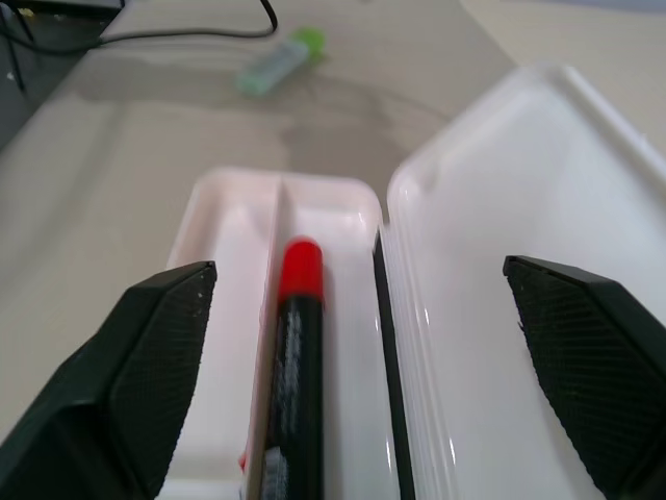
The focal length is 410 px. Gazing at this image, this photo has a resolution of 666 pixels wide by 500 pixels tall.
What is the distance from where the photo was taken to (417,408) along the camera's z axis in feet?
0.455

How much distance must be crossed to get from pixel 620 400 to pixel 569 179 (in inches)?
3.47

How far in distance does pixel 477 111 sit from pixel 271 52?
218 millimetres

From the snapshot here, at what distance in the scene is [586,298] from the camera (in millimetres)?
72

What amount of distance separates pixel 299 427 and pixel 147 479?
0.237 feet

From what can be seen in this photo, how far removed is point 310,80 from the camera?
31.5 cm

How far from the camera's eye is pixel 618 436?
6.6cm

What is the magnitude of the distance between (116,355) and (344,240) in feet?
0.499

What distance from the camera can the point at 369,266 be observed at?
19.7 cm

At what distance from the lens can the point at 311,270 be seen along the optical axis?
17.6cm

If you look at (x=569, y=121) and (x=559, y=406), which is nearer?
(x=559, y=406)

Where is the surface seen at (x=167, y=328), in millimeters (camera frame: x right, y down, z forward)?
(-28, 14, 72)

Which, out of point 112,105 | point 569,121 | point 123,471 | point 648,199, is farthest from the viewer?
point 112,105

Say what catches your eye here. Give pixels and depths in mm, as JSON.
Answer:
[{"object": "stubby light-green marker", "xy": [278, 63], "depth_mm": 311}]

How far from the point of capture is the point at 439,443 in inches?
4.95

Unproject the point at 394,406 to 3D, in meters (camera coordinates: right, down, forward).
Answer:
(0.025, 0.059, 0.153)

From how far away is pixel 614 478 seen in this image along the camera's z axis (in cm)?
6.6

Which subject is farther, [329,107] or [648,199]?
[329,107]
